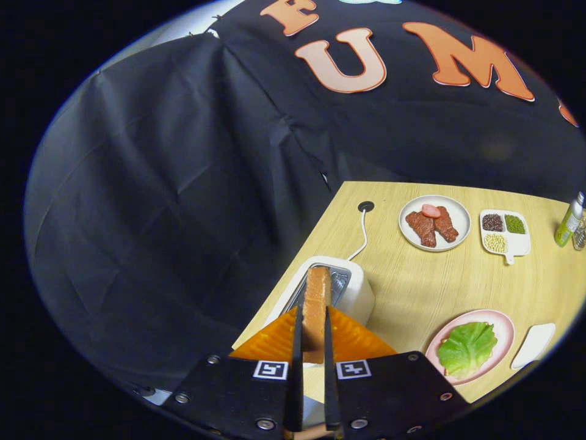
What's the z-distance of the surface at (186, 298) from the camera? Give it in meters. 0.650m
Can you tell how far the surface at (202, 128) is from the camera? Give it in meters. 0.693m
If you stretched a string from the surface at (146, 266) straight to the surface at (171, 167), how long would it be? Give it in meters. 0.416m
